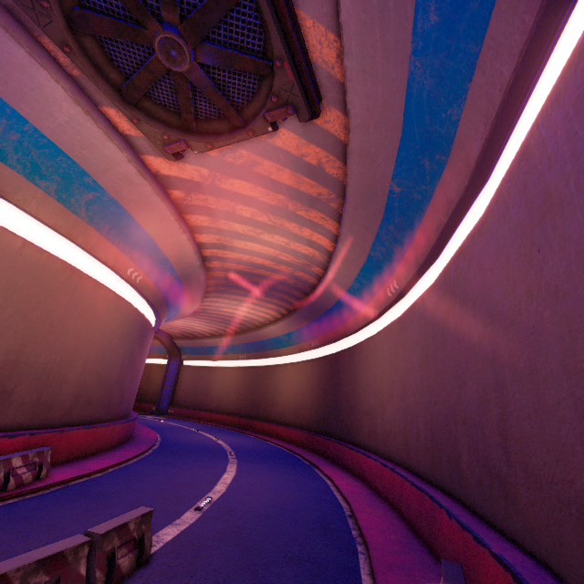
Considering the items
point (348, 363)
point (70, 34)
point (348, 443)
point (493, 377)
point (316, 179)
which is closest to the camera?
point (493, 377)

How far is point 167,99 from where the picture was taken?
29.5 ft

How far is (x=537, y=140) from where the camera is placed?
448 centimetres

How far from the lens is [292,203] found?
13.6 metres

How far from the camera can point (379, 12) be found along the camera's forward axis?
5.85m

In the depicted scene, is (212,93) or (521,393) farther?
(212,93)

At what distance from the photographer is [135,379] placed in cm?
1983

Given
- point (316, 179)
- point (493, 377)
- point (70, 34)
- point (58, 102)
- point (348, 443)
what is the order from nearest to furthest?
point (493, 377)
point (70, 34)
point (58, 102)
point (316, 179)
point (348, 443)

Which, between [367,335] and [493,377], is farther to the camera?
[367,335]

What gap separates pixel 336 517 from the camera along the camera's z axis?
959 centimetres

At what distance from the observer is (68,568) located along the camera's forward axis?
14.5ft

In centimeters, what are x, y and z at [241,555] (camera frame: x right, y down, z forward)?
(-114, 594, 659)

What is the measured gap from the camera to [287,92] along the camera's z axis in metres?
7.75

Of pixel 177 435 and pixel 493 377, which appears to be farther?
pixel 177 435

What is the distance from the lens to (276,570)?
612 cm

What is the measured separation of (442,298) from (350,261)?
6625 mm

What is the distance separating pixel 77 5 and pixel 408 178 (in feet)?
31.3

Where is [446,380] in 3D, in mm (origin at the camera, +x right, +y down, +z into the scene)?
(4569, 2601, 8625)

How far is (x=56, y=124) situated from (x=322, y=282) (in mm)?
14589

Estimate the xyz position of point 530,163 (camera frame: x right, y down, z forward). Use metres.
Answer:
(3.83, -2.06, 4.69)

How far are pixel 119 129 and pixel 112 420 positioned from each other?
49.6 ft

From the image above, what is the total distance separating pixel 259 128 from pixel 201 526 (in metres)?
11.4

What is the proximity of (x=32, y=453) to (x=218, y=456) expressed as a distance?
33.7 feet
